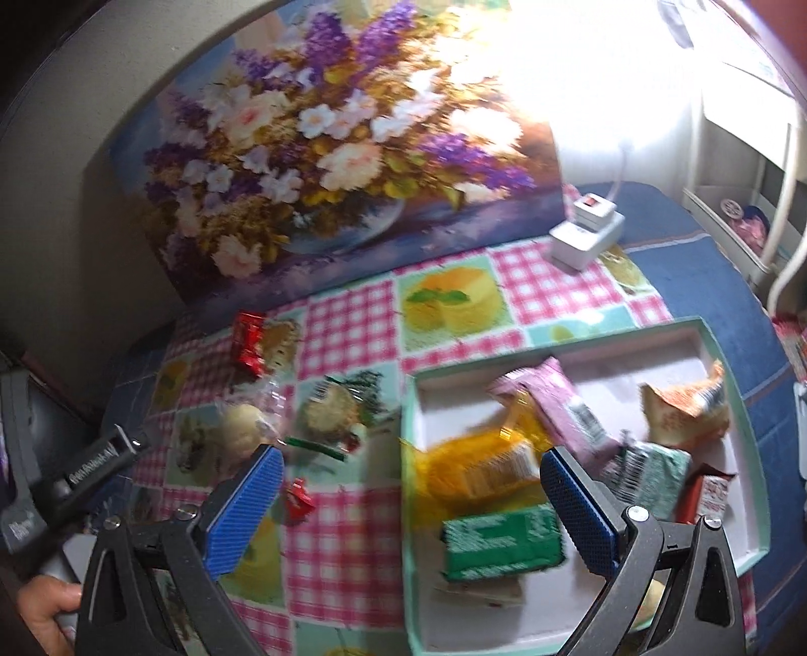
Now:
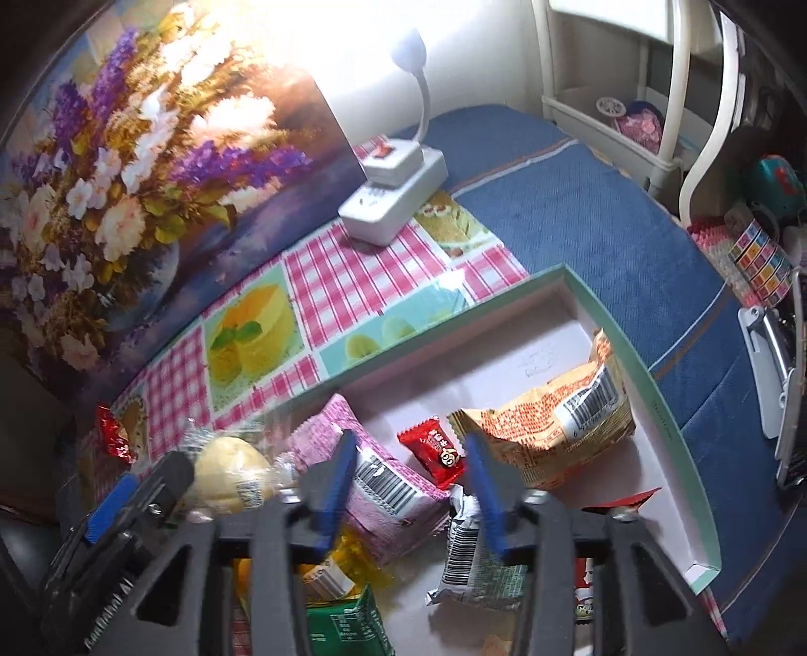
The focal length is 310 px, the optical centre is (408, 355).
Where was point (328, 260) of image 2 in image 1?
[531, 266]
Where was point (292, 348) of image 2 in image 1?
[501, 320]
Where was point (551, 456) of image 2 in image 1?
[693, 422]
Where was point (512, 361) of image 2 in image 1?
[660, 371]
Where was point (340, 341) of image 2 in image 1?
[545, 326]
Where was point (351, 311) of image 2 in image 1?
[554, 307]
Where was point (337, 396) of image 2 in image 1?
[552, 359]
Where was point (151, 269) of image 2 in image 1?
[365, 213]
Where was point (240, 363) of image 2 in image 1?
[443, 319]
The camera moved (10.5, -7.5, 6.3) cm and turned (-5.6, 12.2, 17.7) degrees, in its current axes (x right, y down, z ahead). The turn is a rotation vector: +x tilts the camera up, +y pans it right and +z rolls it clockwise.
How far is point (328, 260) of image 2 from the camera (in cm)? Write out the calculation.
Same point in image 1: (531, 266)
Lens distortion: too large to triangulate
Estimated depth ≈ 27.1 cm
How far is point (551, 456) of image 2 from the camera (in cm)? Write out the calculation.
Same point in image 1: (693, 422)
Lens distortion: too large to triangulate
Estimated depth ≈ 12.7 cm
